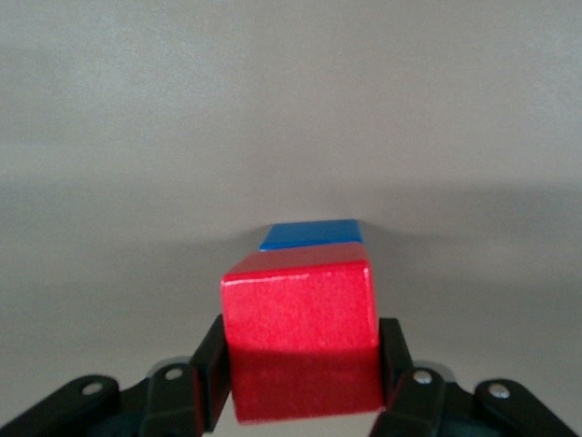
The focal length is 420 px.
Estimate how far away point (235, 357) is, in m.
0.135
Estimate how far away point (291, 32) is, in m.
0.225
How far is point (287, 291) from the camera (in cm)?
13.6
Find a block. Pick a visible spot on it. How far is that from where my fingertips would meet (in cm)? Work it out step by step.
Where the fingertips would meet: pixel (312, 339), depth ≈ 16.4 cm
Block: pixel (299, 312), depth ≈ 13.6 cm
Ahead = object depth − fingertip depth = 13.6 − 16.4 = -2.8 cm
Right of the fingertips ≈ -0.2 cm
Down from the fingertips ≈ -1.9 cm
Total distance = √(ahead² + right² + down²) = √((-2.8)² + (-0.2)² + (-1.9)²) = 3.4 cm
